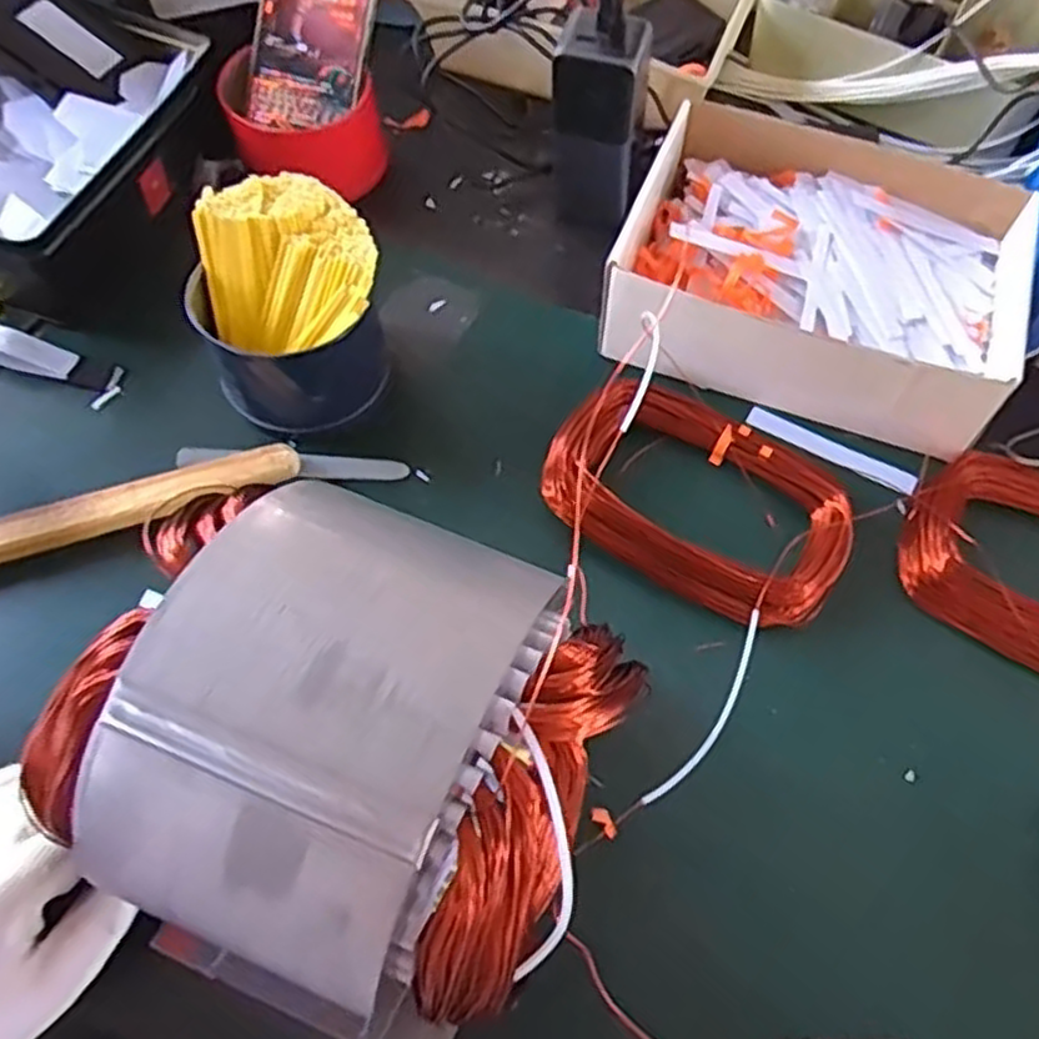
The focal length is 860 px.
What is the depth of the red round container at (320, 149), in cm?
60.2
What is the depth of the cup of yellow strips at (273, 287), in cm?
49.9
